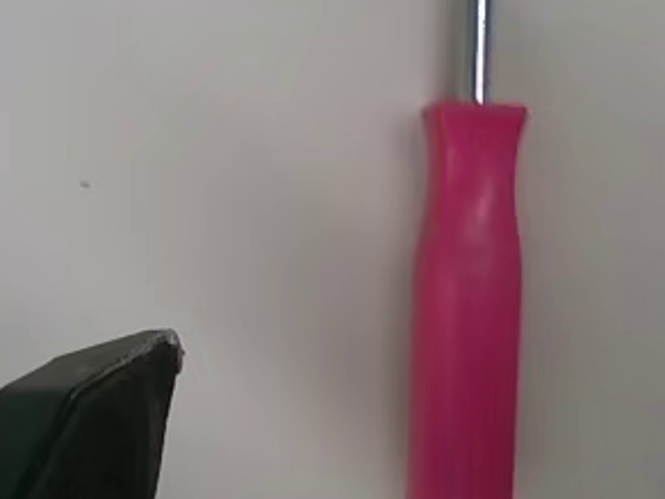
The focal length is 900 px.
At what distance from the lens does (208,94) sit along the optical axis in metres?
0.165

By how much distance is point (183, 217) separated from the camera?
16.9 cm

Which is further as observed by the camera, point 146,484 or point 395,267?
point 395,267

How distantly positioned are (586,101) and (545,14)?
0.018 meters

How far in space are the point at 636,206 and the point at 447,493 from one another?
6.7cm

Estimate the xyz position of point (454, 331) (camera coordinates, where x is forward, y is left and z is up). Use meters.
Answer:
(0.161, -0.022, -0.015)

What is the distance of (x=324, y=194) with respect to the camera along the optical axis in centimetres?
17.0

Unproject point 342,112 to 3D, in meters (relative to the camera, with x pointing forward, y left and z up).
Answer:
(0.167, -0.002, 0.025)

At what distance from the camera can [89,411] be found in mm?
76

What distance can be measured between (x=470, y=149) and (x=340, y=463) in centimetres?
6.8

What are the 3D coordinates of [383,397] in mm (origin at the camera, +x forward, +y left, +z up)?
(177, -10, -30)

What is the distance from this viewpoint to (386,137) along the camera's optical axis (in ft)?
0.553

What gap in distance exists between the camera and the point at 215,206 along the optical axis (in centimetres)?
16.9

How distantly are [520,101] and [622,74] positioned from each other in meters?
0.020

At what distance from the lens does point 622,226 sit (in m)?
0.173

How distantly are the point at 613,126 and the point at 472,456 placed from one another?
6.9cm

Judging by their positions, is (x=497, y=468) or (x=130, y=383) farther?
(x=497, y=468)

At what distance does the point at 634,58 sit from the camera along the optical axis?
0.548ft

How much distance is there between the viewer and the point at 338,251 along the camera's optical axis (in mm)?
172

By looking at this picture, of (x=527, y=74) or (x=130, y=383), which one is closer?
(x=130, y=383)

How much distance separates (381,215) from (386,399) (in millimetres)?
37
